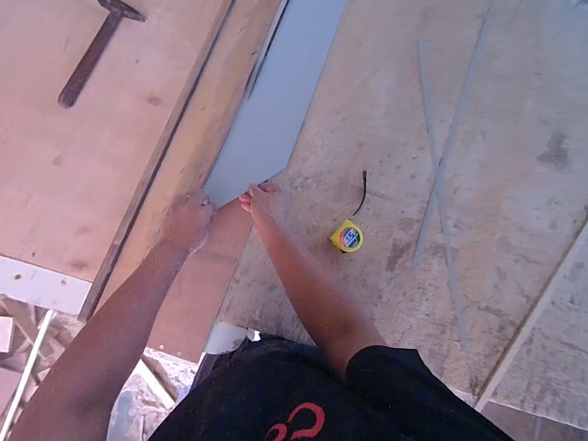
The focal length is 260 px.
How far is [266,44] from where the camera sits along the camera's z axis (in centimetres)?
61.9

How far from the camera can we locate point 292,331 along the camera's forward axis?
1.914 ft

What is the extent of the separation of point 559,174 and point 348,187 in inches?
21.16

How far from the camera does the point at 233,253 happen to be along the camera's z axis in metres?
0.58

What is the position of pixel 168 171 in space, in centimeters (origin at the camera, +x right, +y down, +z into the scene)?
(-27.5, -10.6, 56.4)

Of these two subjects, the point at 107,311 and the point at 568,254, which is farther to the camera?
the point at 568,254

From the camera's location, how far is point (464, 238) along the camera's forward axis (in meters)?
0.65

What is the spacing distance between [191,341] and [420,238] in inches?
22.94

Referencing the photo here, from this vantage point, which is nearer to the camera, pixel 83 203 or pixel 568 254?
pixel 83 203

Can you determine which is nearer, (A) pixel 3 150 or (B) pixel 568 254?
(A) pixel 3 150

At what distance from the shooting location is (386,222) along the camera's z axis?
2.113 ft

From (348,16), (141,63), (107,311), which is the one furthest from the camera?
(348,16)

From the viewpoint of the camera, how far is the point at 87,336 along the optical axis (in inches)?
12.70

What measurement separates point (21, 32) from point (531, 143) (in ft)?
4.10

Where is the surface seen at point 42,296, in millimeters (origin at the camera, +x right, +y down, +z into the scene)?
(-511, 155, 524)

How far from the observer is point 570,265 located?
0.65 meters

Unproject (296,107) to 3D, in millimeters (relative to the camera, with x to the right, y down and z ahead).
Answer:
(6, -281, 640)

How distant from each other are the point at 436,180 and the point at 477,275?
265 mm

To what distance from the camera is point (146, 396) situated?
1.20 m

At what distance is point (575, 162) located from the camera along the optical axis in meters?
0.65

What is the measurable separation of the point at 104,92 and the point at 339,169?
22.32 inches

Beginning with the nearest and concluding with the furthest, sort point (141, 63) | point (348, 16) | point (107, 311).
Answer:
1. point (107, 311)
2. point (141, 63)
3. point (348, 16)

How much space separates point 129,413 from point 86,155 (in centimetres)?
120.6
